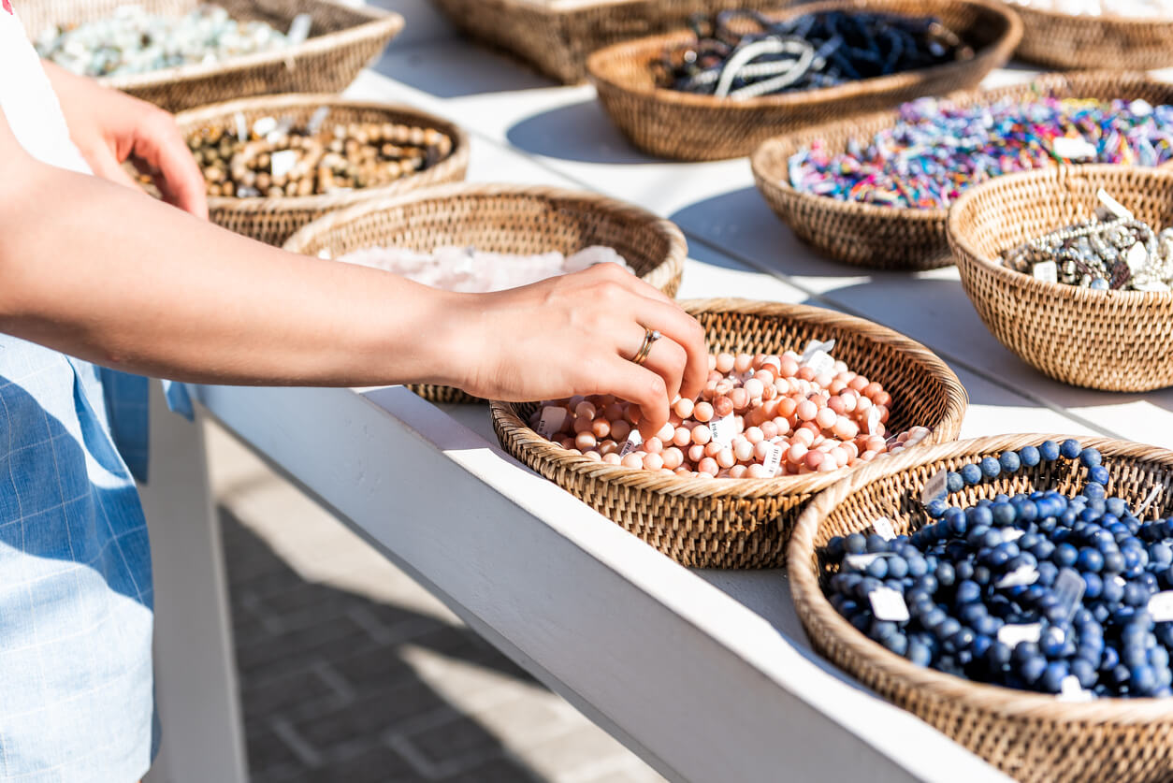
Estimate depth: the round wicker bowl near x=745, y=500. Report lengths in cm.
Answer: Around 105.0 cm.
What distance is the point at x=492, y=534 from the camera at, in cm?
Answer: I'd estimate 112.4 cm.
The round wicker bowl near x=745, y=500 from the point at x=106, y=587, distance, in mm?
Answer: approx 407 mm
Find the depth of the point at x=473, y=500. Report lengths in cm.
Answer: 112.7 cm, roughly.
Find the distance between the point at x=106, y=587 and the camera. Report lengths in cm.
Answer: 115.5 cm from the camera.
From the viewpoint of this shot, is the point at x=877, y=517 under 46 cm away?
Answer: No.
